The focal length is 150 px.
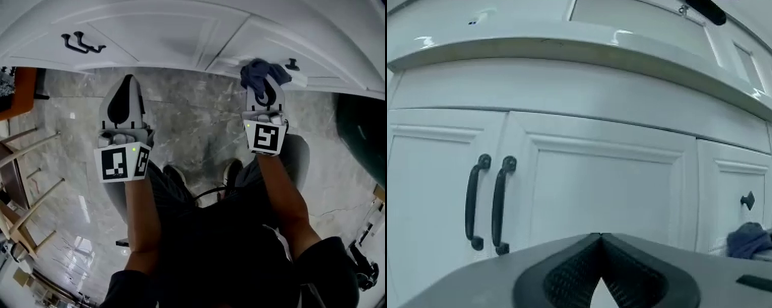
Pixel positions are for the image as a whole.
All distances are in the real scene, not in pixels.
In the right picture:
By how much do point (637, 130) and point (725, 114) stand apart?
0.700 feet

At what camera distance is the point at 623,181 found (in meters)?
0.20

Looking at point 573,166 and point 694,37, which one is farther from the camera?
point 694,37

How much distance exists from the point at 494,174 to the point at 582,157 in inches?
4.49

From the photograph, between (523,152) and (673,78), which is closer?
(523,152)

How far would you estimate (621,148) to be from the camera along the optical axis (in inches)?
7.87

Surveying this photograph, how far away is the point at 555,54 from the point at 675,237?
0.33 m

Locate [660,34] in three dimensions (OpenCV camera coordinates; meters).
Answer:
(0.733, -1.153, 1.122)

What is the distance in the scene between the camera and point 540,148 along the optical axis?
0.642 feet

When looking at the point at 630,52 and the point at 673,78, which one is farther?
the point at 673,78

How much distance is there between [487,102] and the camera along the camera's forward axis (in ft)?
0.67

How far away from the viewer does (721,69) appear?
199mm

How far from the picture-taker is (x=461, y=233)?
0.552 feet

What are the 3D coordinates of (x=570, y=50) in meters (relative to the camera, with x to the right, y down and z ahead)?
(-0.016, -0.152, 0.203)

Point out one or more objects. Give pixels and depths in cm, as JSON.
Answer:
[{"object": "cabinet", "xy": [605, 184], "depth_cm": 19.3}]

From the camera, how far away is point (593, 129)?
0.667 ft

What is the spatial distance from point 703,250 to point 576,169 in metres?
0.24

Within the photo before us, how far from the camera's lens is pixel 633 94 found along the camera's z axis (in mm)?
219
